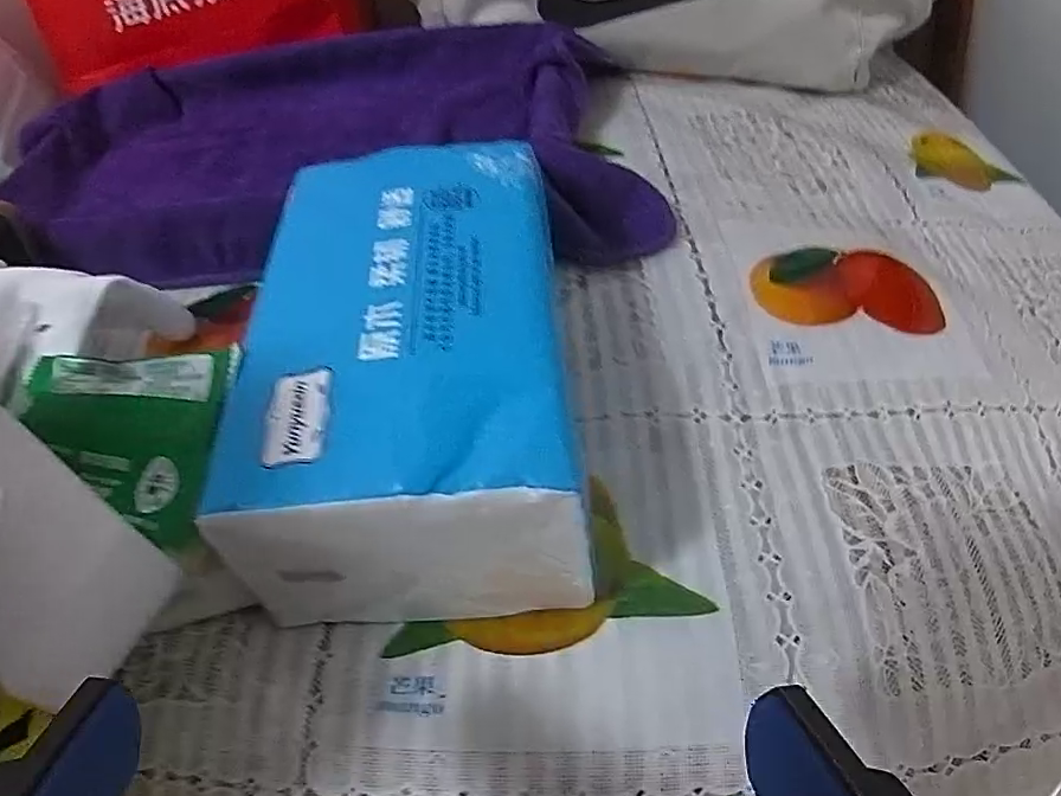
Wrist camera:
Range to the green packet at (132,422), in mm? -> Somewhere near 203 millimeters.
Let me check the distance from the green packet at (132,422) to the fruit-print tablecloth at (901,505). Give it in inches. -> That's roughly 9.1 inches.
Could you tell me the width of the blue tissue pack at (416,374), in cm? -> My estimate is 8.3 centimeters.
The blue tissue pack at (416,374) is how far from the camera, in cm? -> Roughly 16.8 centimeters from the viewpoint.
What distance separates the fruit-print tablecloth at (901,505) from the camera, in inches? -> Roughly 7.4 inches.
